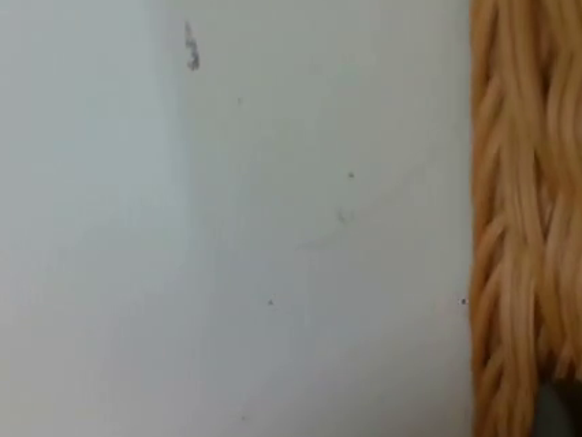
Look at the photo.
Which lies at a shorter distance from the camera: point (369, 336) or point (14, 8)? Point (14, 8)
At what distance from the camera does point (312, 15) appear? 12.9 centimeters
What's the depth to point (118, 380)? 12.4 centimeters
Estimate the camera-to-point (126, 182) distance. 12.2 centimeters
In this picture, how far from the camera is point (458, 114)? 14.1 centimeters
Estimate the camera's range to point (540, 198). 12.3 centimeters
